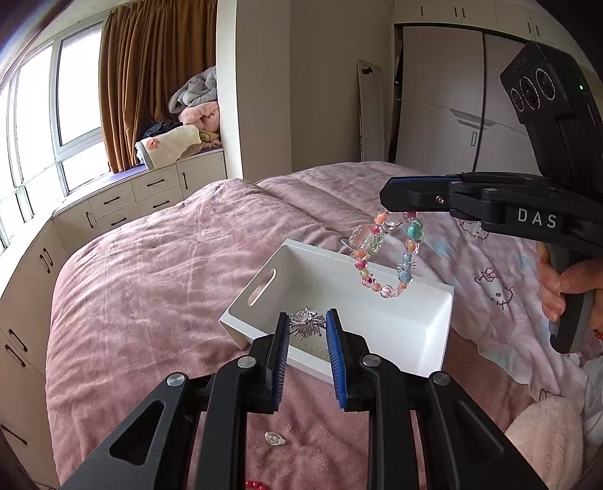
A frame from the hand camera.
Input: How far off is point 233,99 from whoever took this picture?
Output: 112.8 centimeters
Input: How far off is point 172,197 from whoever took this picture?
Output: 145.7 centimeters
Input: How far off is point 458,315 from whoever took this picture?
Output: 36.2 centimeters
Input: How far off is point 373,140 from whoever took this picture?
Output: 203.8 centimeters
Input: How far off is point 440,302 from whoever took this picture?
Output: 30.3 centimeters
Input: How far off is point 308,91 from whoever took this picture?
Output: 142.9 centimeters
